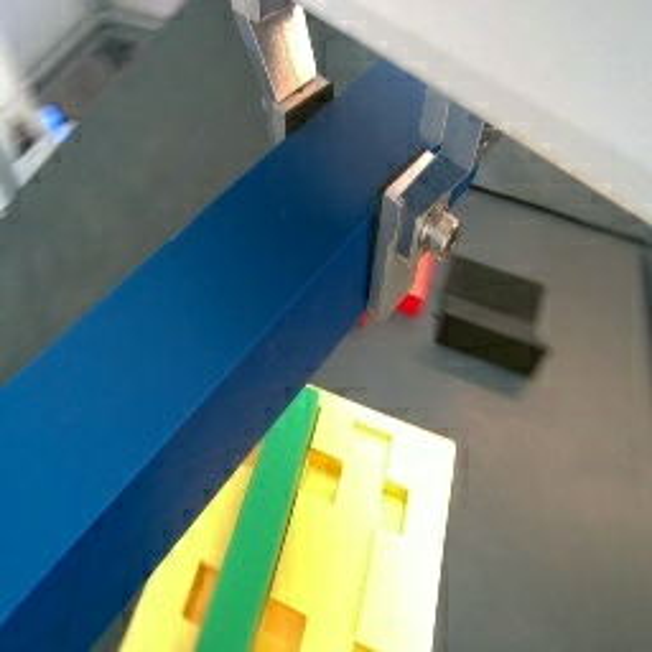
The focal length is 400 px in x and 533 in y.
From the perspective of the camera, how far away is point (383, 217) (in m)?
0.12

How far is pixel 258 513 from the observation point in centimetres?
32.4

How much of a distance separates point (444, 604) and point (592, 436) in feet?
0.74

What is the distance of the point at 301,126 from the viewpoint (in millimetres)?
139

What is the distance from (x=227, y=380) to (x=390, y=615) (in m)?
0.28

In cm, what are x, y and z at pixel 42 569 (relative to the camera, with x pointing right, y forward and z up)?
(-5.5, 7.8, -3.6)

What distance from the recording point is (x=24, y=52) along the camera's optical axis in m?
0.76

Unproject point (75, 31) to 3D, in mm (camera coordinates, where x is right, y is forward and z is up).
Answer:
(-505, 820, 463)

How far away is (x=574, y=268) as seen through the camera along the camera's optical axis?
54.7 centimetres

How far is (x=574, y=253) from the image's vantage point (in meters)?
0.56

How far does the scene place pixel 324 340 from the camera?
13.2cm

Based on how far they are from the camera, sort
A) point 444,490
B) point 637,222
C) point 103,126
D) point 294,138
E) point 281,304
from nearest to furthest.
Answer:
1. point 281,304
2. point 294,138
3. point 444,490
4. point 103,126
5. point 637,222

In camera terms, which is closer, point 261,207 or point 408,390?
point 261,207

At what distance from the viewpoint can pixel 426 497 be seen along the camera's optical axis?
357 mm

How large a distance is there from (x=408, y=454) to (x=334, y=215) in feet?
0.96

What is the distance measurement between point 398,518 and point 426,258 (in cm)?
25.6

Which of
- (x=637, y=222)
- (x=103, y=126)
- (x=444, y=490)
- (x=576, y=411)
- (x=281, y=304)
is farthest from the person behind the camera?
(x=637, y=222)

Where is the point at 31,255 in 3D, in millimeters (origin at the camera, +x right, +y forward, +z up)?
(-260, 358, 50)

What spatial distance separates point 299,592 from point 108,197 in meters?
0.35

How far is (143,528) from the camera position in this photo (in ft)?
0.32

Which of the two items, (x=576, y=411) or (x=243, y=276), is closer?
(x=243, y=276)

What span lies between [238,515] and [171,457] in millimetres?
276

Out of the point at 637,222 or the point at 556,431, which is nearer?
the point at 556,431
